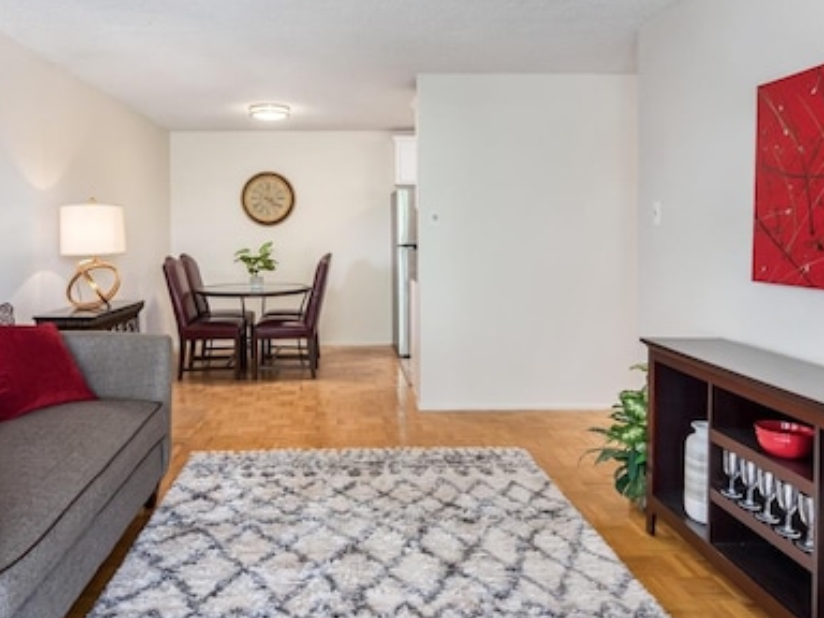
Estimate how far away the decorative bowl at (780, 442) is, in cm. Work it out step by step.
Edges: (753, 433), (813, 442)
True size ≈ 17.7 cm
Size in pixels = √((813 - 753)² + (442 - 433)²) = 61 px
Focal length ≈ 700 px
Depth = focal length × true size / size in pixels = 700 × 17.7 / 61 = 203.1 cm
